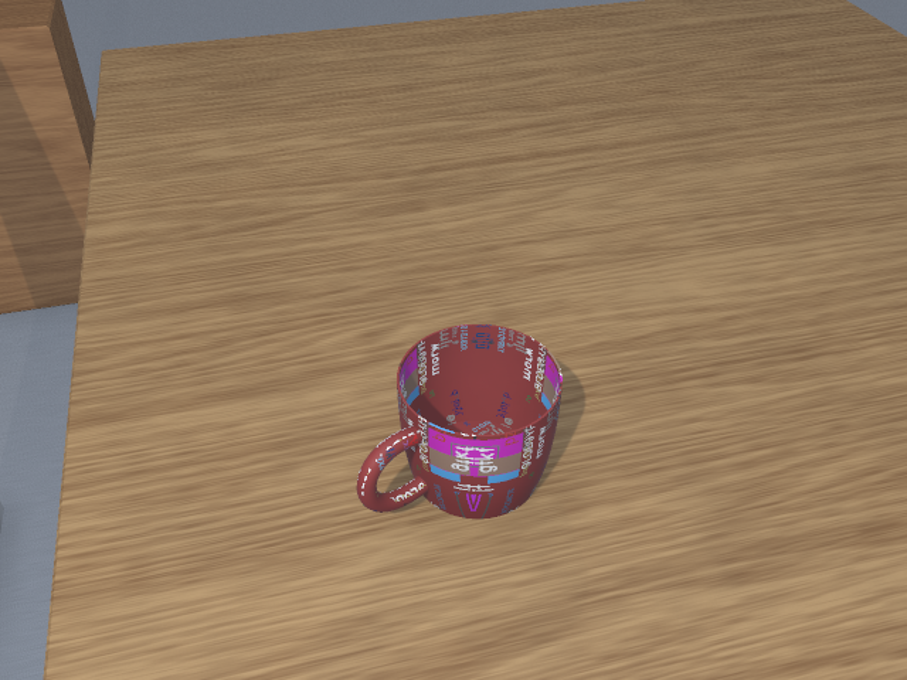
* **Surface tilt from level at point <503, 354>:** 88°
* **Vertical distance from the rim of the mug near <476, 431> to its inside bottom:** 0.068 m
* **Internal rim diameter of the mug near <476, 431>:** 0.083 m
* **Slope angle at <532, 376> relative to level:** 87°
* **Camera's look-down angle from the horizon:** 40°
